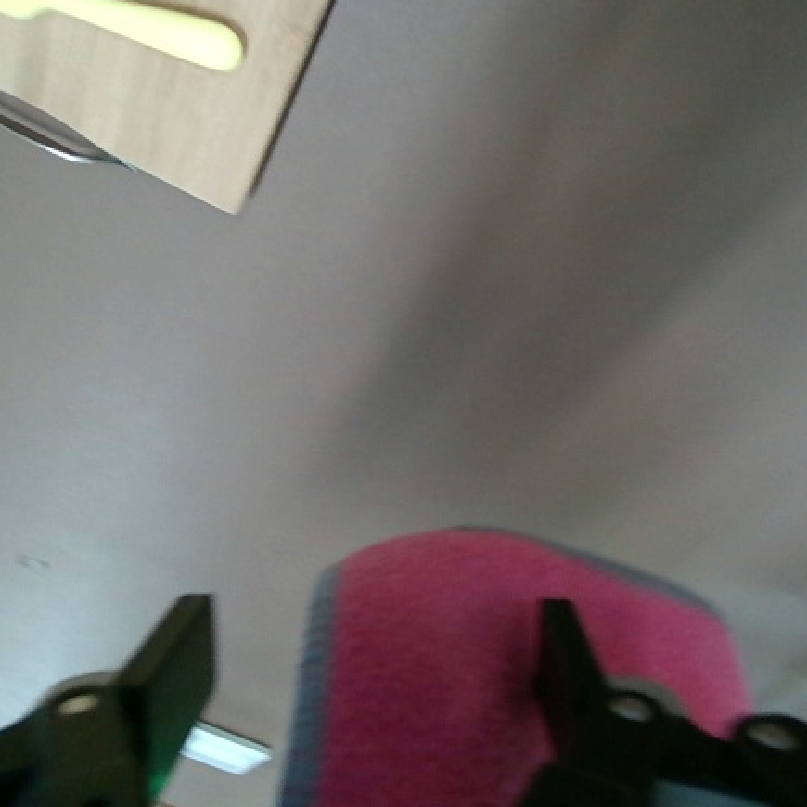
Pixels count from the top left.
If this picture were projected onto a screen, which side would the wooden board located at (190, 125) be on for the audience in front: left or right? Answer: Left.
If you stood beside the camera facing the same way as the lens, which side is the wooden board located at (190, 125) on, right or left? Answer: Left.
